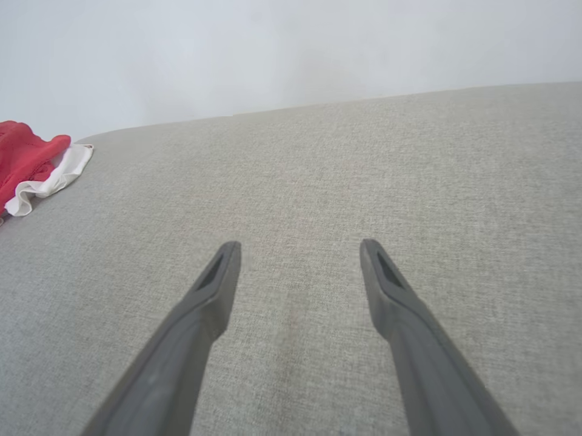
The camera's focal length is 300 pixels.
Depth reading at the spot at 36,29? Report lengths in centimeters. It's 62.8 cm away.
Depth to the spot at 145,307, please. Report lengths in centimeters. Close to 18.8 cm.
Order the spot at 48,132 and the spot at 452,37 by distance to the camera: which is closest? The spot at 452,37.
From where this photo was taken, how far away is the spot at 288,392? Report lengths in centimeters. Somewhere near 12.8 cm.
